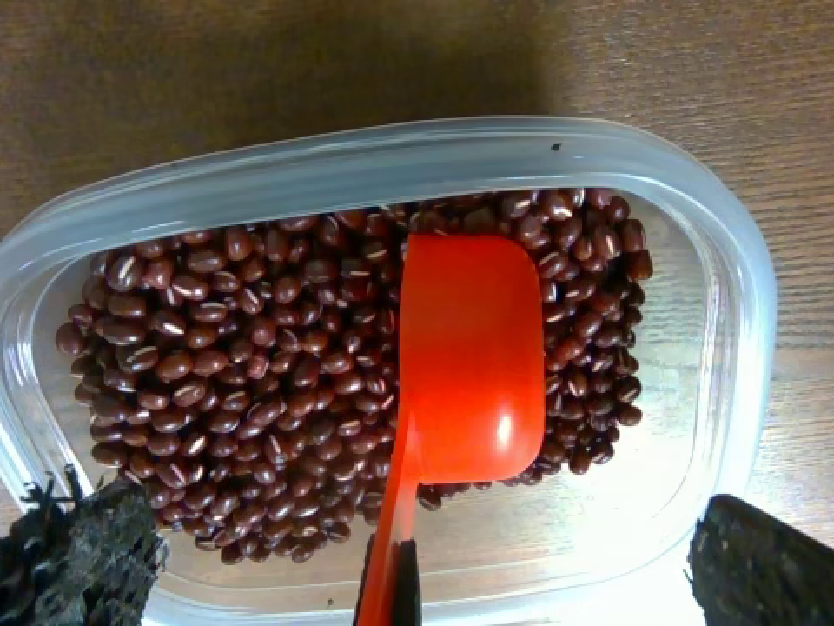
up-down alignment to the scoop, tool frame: up 0.4 cm
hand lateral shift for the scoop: right 0.7 cm
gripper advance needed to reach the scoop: 1.9 cm
